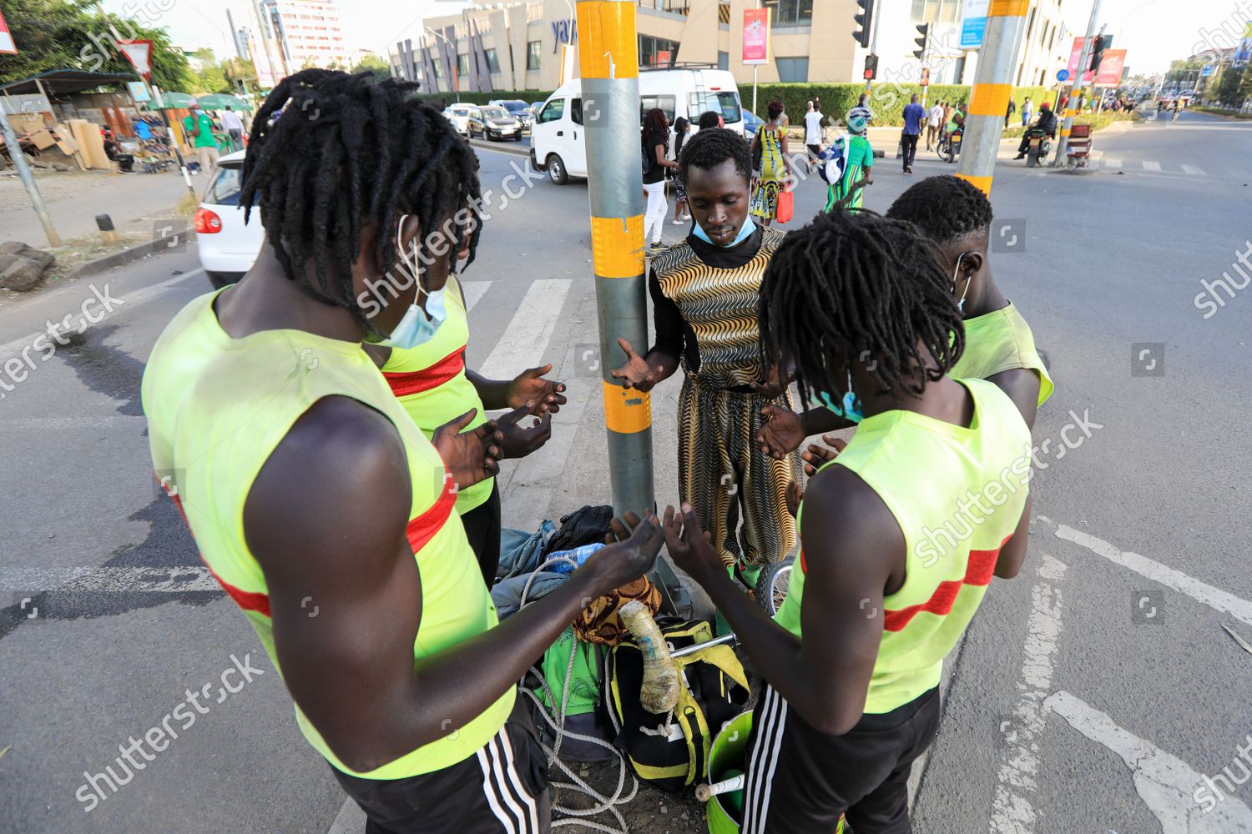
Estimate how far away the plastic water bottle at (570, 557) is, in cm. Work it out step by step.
Edges: (545, 559), (605, 545)
Actual span ≈ 27.2 cm
Span in pixels = √((605 - 545)² + (559 - 545)²) = 62 px
Focal length ≈ 660 px
Distance = focal length · actual span / span in pixels = 660 · 27.2 / 62 = 289.5 cm
